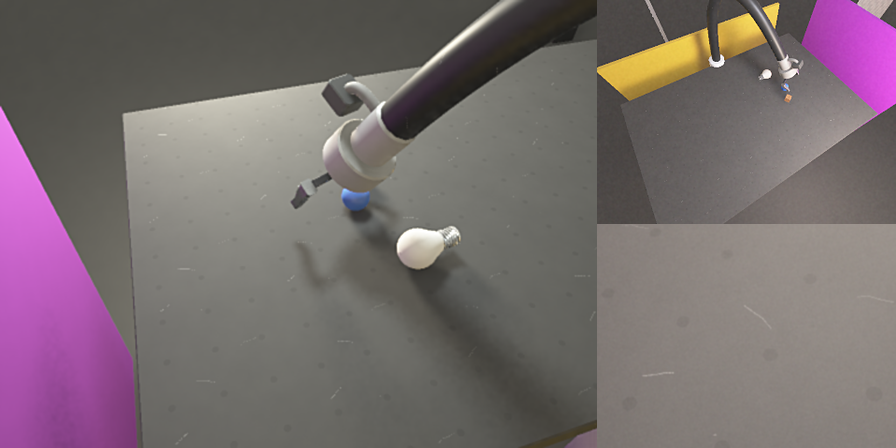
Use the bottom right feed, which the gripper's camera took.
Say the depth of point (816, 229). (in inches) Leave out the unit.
9.2
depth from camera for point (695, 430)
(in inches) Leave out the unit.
6.9
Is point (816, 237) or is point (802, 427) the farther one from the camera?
point (816, 237)
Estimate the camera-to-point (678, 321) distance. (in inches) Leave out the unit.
8.2
